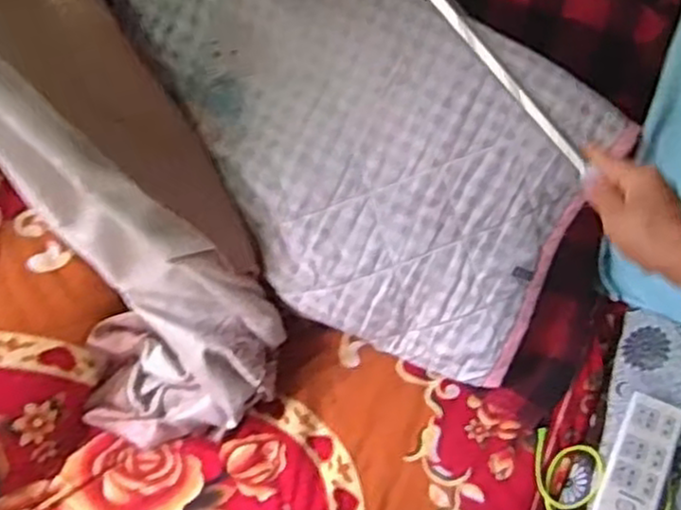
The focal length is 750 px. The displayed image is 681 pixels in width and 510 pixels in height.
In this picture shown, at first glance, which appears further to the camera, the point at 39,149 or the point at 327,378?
the point at 327,378

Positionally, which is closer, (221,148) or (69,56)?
(69,56)

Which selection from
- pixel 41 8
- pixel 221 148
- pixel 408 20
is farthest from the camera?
pixel 221 148

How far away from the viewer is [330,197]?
0.991 m

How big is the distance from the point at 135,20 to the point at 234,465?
22.65 inches

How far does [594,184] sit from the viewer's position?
57.1cm

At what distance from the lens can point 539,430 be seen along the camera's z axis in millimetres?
980

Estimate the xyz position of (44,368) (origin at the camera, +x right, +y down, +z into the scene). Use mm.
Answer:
(-370, 151, 1061)

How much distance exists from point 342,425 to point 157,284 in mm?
307

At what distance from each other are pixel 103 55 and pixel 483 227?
0.469 m

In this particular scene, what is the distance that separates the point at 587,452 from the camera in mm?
957

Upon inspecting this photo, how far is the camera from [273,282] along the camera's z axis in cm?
104.5

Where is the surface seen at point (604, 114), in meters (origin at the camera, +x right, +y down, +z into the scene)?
(0.334, -0.177, 0.914)

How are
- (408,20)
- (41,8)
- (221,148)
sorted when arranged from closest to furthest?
1. (41,8)
2. (408,20)
3. (221,148)

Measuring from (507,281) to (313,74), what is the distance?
1.177 feet

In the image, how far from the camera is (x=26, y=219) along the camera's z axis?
3.696ft

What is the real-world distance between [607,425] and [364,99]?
1.779 ft

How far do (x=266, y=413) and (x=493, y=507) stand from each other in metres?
0.336

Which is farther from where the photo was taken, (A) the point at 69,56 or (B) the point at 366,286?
(B) the point at 366,286

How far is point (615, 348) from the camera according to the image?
3.552 ft

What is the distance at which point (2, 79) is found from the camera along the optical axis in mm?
816

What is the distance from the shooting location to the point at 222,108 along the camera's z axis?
101.5 cm

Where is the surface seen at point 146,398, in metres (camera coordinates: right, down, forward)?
(-0.251, 0.197, 1.073)
